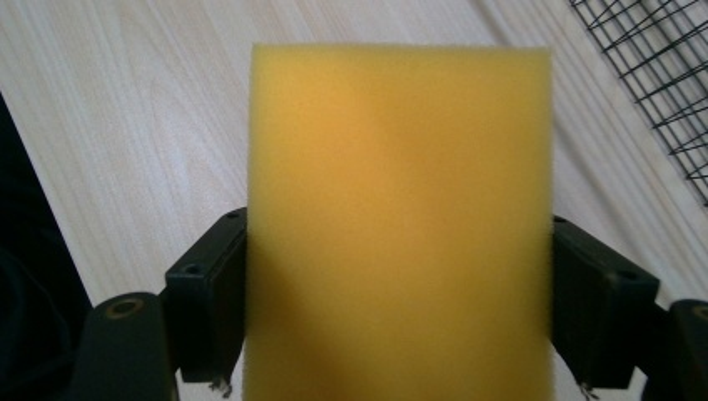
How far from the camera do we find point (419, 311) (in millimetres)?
78

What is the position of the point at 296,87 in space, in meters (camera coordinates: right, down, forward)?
(-0.012, -0.024, 0.076)

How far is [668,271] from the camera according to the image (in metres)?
0.155

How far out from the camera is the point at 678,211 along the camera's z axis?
6.17 inches

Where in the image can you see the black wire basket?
(660,76)

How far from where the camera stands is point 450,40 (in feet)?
0.550

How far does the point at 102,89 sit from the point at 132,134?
0.092 ft

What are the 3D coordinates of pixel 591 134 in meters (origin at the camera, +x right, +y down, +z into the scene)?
(0.107, -0.030, 0.161)

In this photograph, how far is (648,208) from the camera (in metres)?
0.158

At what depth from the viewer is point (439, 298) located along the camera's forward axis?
0.255 feet

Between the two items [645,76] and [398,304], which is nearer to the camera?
[398,304]

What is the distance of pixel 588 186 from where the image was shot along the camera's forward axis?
0.160 m

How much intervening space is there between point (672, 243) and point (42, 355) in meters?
0.331

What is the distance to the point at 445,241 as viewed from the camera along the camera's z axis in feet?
0.253

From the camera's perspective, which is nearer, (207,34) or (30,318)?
(207,34)

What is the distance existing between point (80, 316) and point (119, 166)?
11.2 centimetres

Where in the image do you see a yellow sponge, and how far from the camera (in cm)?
[401,226], 7.7 cm

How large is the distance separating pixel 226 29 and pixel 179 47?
0.024 metres
